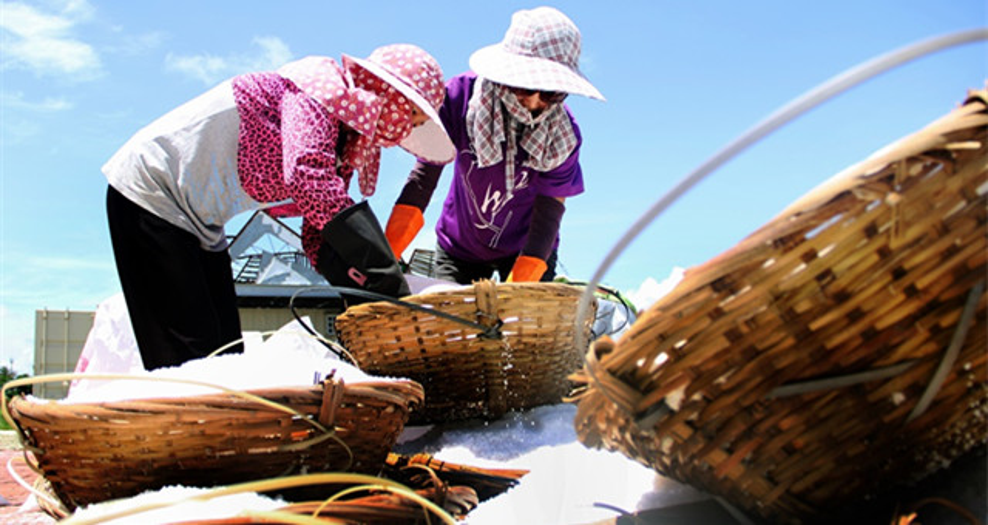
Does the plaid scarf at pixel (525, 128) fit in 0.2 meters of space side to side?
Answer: No.
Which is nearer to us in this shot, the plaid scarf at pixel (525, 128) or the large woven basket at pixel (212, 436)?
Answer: The large woven basket.
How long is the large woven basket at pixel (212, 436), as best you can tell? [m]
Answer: About 0.6 meters.
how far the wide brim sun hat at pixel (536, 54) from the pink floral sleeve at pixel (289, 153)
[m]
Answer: About 0.7 meters.
